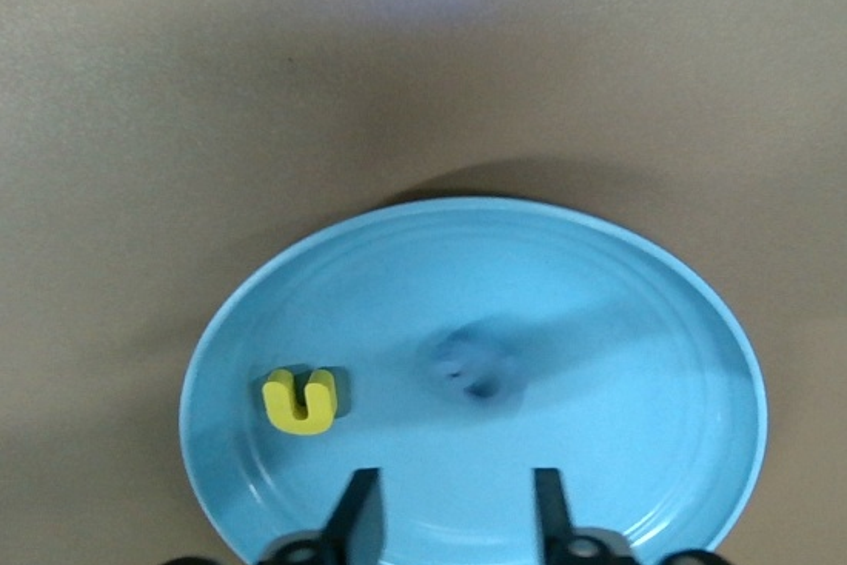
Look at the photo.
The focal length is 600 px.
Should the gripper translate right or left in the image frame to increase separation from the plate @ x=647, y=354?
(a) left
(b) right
a
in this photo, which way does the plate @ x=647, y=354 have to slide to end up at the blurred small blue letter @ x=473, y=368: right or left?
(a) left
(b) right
a
